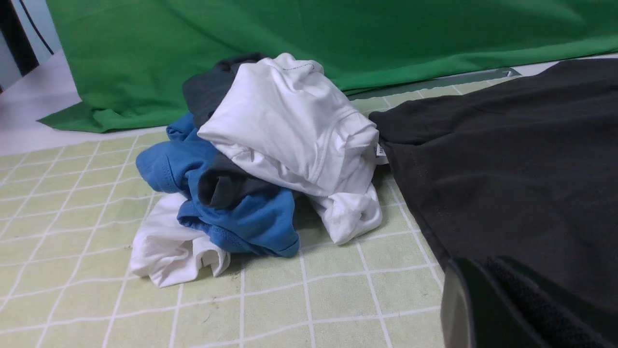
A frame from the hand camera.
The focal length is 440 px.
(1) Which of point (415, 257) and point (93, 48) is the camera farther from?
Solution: point (93, 48)
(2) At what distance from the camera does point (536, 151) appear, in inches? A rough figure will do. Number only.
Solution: 17
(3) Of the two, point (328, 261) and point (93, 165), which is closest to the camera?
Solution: point (328, 261)
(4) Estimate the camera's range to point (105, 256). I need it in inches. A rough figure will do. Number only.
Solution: 15
